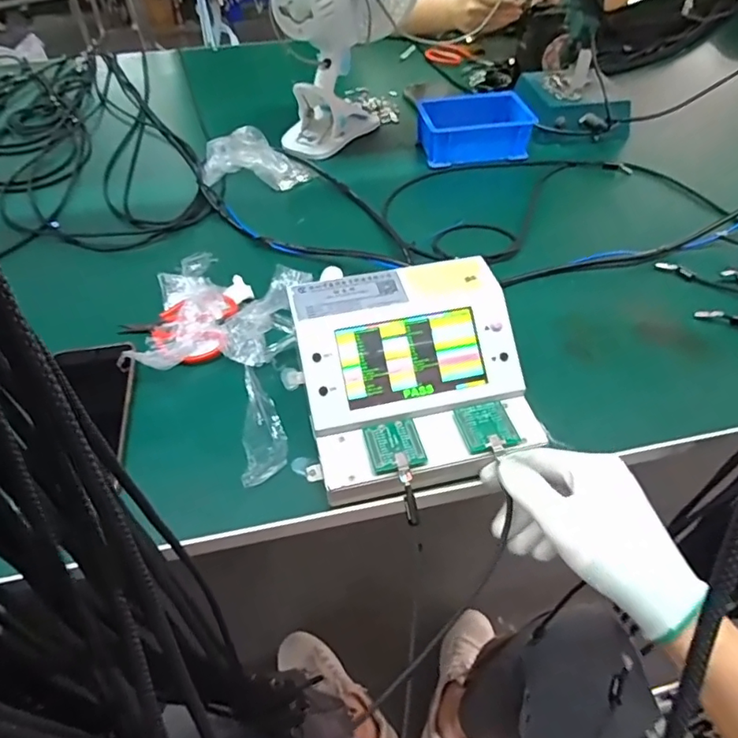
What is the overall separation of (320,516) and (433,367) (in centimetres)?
14.1

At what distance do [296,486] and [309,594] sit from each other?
2.455ft

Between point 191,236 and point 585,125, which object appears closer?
point 191,236

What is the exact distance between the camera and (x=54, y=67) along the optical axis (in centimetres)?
94.1

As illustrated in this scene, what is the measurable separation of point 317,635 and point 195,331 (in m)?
0.760

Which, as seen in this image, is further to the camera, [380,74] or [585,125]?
[380,74]

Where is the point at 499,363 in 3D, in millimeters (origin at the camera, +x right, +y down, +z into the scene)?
(103, -4, 431)

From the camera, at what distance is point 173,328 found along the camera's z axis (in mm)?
514

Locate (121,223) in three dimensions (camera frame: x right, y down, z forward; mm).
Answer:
(-294, -173, 647)

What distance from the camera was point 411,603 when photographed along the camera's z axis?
3.688ft

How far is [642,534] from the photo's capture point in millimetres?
335

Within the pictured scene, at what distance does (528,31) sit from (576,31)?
9.6 centimetres

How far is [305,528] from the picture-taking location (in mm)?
396

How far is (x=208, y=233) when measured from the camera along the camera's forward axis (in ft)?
2.055

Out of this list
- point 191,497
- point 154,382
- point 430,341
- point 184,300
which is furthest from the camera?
point 184,300

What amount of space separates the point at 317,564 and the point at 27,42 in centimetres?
123.8

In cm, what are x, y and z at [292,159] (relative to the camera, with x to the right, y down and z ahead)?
(-10.2, -27.6, 71.9)

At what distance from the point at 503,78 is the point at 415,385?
70.5 cm

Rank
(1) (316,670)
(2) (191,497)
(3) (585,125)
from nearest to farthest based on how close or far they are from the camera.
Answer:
(2) (191,497), (3) (585,125), (1) (316,670)

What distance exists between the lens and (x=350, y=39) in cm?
70.8

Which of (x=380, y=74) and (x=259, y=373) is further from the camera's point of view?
(x=380, y=74)

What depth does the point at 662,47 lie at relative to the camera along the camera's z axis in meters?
1.008

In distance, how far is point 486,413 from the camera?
419 millimetres
